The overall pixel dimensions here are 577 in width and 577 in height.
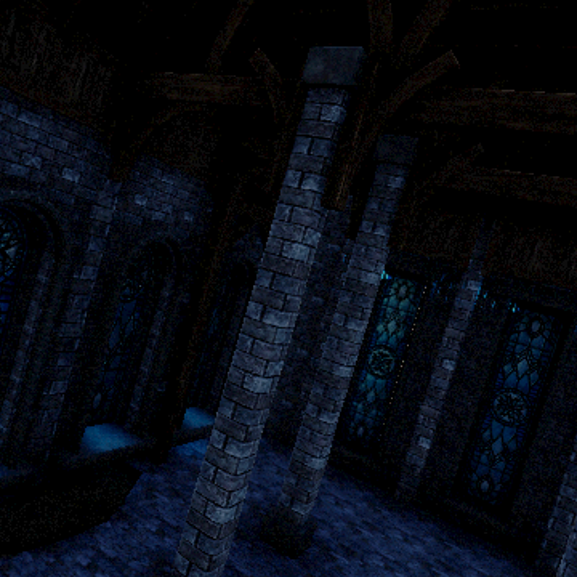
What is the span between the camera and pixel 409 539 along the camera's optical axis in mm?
11151

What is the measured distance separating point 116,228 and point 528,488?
1043cm

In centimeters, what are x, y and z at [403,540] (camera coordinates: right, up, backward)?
(225, -513, -1098)

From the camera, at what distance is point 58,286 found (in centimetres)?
721

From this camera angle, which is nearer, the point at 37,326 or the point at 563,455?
the point at 37,326

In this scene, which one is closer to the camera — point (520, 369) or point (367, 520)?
point (367, 520)

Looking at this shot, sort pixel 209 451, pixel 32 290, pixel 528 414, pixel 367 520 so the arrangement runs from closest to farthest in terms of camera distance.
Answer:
pixel 209 451 → pixel 32 290 → pixel 367 520 → pixel 528 414

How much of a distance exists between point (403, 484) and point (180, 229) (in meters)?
8.22

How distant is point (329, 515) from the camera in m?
11.0

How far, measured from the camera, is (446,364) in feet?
42.0

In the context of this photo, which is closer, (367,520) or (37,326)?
(37,326)

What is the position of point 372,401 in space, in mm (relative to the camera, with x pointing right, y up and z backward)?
(2106, -2950, -13938)

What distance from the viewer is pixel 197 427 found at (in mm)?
11744

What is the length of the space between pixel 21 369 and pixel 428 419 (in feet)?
30.7

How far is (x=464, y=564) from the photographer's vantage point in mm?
10847

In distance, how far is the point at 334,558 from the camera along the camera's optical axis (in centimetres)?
934

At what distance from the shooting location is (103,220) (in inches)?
310

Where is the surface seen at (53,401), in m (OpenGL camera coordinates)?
(-3.85, -1.85, -7.95)

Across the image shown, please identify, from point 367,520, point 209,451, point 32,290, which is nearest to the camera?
point 209,451

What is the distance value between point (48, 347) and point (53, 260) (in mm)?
1435

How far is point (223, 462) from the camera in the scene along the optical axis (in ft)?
20.1

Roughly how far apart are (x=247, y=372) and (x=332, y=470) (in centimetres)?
852

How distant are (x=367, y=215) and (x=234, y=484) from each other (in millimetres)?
4915
